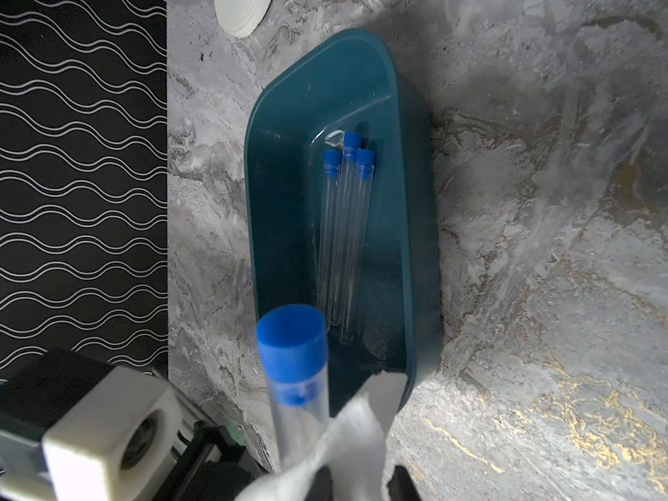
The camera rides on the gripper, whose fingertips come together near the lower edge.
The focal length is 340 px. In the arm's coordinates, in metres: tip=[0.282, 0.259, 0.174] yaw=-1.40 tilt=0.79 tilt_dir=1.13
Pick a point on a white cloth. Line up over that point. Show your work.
White cloth: at (354, 470)
Spot straight below the gripper: (524, 370)
Offset right in the picture ~ 0.004 m
Offset up in the picture ~ 0.010 m, ignoring height (the point only appears below the landing spot because of the viewpoint)
Picture right, in the arm's axes = (cos(yaw), sin(yaw)) = (cos(-1.40), sin(-1.40)) = (0.170, -0.985)
Picture up, in the arm's axes = (-sin(yaw), cos(yaw)) = (0.985, 0.170)
Move = offset right * picture right + offset up * picture up = 0.004 * (0.170, -0.985) + 0.010 * (0.985, 0.170) = (0.011, -0.002) m
Goal = tip + move = (0.282, 0.259) + (0.011, -0.002) = (0.293, 0.257) m
Length of the move = sqrt(0.011**2 + (-0.002)**2) = 0.011 m
Already lined up (within 0.02 m)? 0.011 < 0.02, so yes
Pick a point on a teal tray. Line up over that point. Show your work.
Teal tray: at (328, 84)
Spot straight below the gripper: (524, 370)
Offset right in the picture ~ -0.136 m
Offset up in the picture ~ 0.197 m
Picture right, in the arm's axes = (cos(yaw), sin(yaw)) = (cos(-1.40), sin(-1.40)) = (0.170, -0.985)
Picture up, in the arm's axes = (-sin(yaw), cos(yaw)) = (0.985, 0.170)
Move = offset right * picture right + offset up * picture up = -0.136 * (0.170, -0.985) + 0.197 * (0.985, 0.170) = (0.171, 0.167) m
Goal = tip + move = (0.282, 0.259) + (0.171, 0.167) = (0.453, 0.426) m
Length of the move = sqrt(0.171**2 + 0.167**2) = 0.239 m
Already lined up (within 0.02 m)? 0.239 >= 0.02, so no
